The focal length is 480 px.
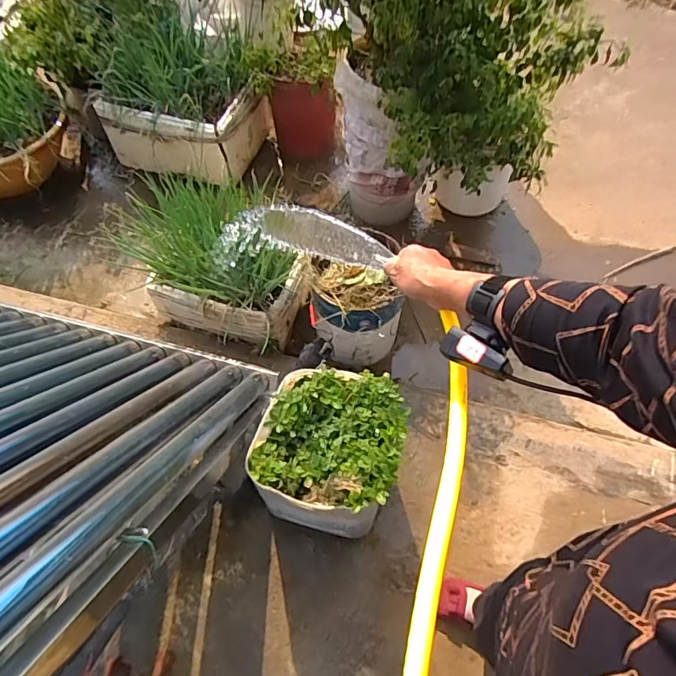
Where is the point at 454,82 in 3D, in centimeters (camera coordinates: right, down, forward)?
(32.4, -71.1, 133.5)

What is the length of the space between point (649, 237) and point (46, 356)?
205.4cm

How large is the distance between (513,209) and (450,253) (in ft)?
1.127

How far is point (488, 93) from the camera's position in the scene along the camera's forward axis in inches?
51.70

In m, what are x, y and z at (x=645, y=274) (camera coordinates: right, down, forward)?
(1.133, -0.236, 1.769)

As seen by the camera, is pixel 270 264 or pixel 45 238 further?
pixel 45 238

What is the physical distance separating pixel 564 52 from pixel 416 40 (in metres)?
0.419

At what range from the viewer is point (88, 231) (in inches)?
71.41

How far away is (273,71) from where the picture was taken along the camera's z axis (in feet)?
5.670

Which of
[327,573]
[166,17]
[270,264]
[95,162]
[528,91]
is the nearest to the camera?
[327,573]

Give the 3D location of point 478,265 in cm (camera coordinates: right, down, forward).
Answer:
(52.2, -27.0, 178.7)

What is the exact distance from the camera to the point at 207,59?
1.709 meters

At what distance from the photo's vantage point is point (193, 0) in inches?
72.92

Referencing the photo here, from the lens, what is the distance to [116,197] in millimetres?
1924

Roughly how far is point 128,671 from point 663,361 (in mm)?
1189

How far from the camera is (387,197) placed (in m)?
1.733

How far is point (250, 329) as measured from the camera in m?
1.426

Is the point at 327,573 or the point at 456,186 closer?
the point at 327,573

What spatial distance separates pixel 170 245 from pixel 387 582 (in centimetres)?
102.7

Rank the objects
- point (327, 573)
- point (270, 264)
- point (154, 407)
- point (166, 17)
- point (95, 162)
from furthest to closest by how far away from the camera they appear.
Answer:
point (95, 162) → point (166, 17) → point (270, 264) → point (327, 573) → point (154, 407)

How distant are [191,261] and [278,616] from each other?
3.008 ft

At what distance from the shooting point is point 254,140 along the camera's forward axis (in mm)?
1897

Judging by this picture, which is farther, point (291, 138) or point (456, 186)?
point (291, 138)
